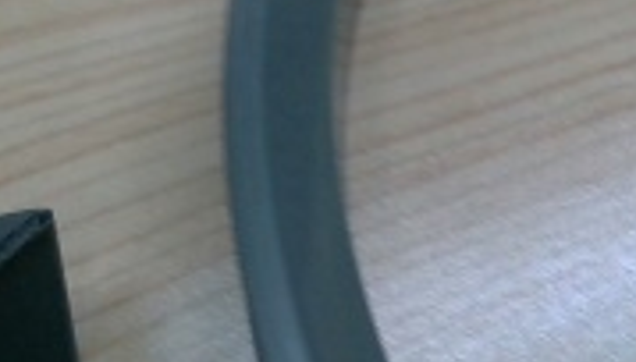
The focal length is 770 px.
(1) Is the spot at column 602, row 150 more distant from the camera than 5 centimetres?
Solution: yes
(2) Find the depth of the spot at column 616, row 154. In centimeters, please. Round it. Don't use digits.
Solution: eleven centimetres
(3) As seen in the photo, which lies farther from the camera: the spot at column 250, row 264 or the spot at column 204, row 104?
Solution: the spot at column 204, row 104
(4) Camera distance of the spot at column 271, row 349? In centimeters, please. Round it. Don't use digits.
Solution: eight centimetres
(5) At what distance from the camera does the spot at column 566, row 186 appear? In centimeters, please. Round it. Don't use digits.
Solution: ten centimetres
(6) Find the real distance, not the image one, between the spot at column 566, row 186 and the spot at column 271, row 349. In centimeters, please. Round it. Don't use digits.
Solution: five centimetres
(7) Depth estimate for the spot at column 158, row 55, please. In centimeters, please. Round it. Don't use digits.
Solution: twelve centimetres
